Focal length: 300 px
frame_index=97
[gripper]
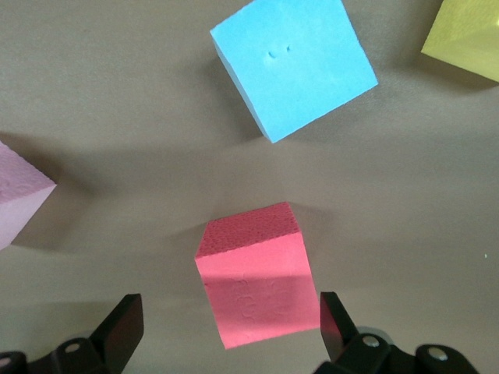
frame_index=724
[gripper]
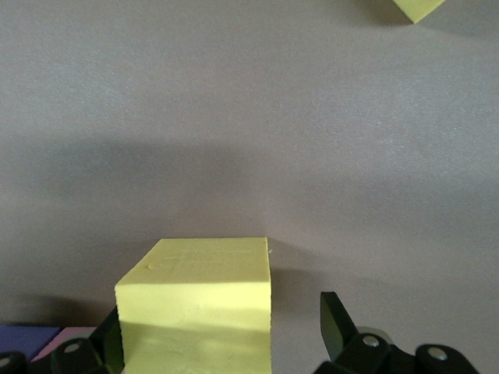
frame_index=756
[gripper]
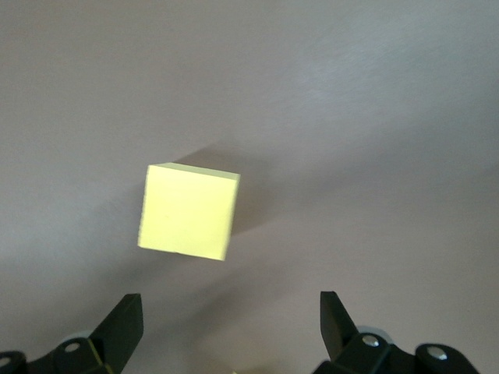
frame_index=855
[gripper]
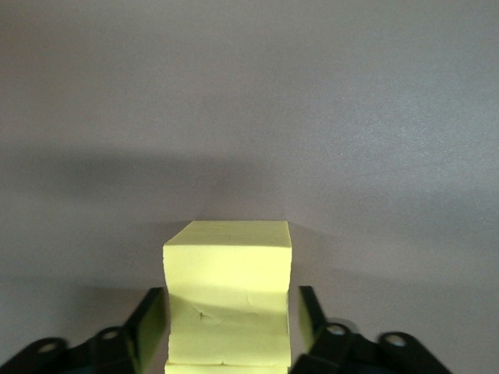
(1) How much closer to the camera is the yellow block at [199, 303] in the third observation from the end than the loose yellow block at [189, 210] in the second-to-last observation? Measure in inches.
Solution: 3.9
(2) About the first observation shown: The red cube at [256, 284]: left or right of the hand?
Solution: right
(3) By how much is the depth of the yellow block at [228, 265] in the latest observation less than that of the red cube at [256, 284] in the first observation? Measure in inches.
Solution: 1.2
